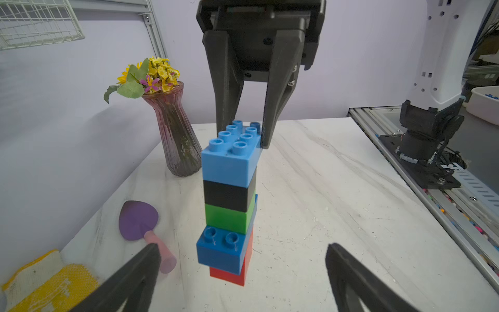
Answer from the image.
Measured against the claw, the green square brick lies left.
In the gripper's forward direction, the gap from the tips to the green square brick measures 3 cm.
